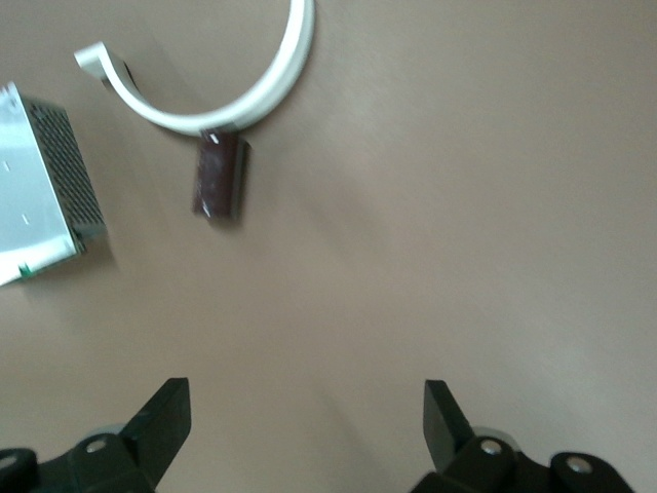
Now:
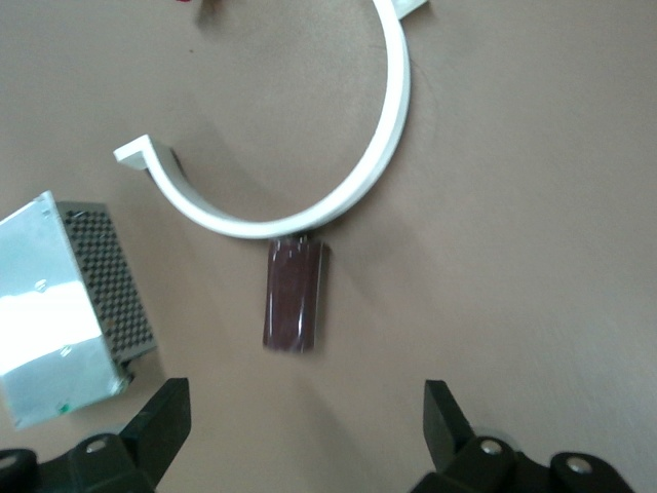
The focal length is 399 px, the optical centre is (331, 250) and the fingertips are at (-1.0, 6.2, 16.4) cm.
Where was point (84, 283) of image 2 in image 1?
[45, 164]
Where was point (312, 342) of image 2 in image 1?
[231, 212]
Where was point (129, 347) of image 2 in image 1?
[83, 224]
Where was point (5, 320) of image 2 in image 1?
out of view
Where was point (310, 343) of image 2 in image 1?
[229, 212]
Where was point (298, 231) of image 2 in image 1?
[224, 125]
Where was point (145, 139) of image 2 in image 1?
[101, 45]
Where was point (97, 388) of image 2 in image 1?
[54, 253]
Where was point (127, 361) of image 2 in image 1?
[81, 235]
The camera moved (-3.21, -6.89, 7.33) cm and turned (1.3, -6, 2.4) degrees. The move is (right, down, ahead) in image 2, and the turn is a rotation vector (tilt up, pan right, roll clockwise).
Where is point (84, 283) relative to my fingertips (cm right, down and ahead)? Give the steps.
Same point in image 1: (45, 164)
Lens distortion: small
With the camera's turn undone = (45, 164) rotated by (-1.3, 6, -2.4) degrees = (102, 189)
Disparity in y = 189 − 283 = -94 px
Pixels from centre = 189 − 250 = -61 px
Depth = (focal length × move down − pixels from centre × move ahead) / disparity = (399 × (-6.89) − (-61) × 7.33) / (-94) = (-2749.11 − (-447.13)) / (-94) = -2301.98 / (-94) = 24.5 cm
Right of the camera ≈ -15.3 cm
Down from the camera ≈ 2.1 cm
From the fingertips = (right, down, depth) − fingertips = (-15.3, 2.1, 24.5) − (-1.0, 6.2, 16.4) = (-14.3, -4.1, 8.1) cm
Between the fingers? no
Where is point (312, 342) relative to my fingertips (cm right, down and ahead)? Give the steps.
Same point in image 1: (231, 212)
Lens distortion: small
With the camera's turn undone = (231, 212) rotated by (-1.3, 6, -2.4) degrees = (273, 225)
Disparity in y = 225 − 342 = -117 px
Pixels from centre = 225 − 250 = -25 px
Depth = (focal length × move down − pixels from centre × move ahead) / disparity = (399 × (-6.89) − (-25) × 7.33) / (-117) = (-2749.11 − (-183.25)) / (-117) = -2565.86 / (-117) = 21.9 cm
Right of the camera = (x − centre x) × depth / focal length = (312 − 331) × 21.9 / 399 = -1.0 cm
Down from the camera = (y − centre y) × depth / focal length = (342 − 250) × 21.9 / 399 = 5.0 cm
From the fingertips = (right, down, depth) − fingertips = (-1.0, 5.0, 21.9) − (-1.0, 6.2, 16.4) = (0.0, -1.2, 5.5) cm
Between the fingers? no
